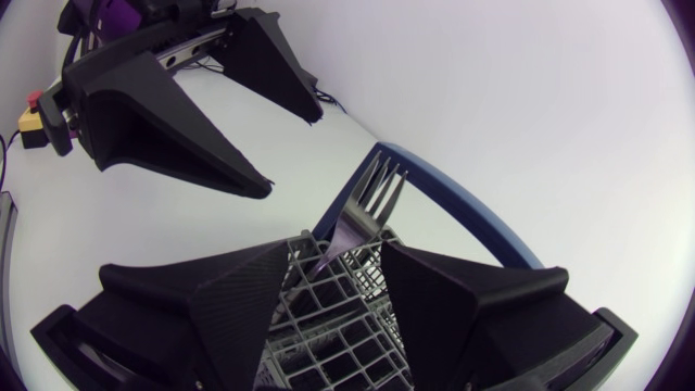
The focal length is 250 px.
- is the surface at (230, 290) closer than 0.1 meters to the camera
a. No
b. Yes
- b. Yes
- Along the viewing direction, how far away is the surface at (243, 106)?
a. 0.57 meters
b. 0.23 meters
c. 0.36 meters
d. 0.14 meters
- a. 0.57 meters
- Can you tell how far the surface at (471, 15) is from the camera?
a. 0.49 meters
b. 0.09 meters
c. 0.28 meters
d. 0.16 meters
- a. 0.49 meters
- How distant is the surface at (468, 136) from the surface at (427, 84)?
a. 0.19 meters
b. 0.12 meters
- a. 0.19 meters
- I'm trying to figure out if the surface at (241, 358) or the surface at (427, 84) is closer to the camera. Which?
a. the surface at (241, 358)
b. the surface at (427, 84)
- a. the surface at (241, 358)
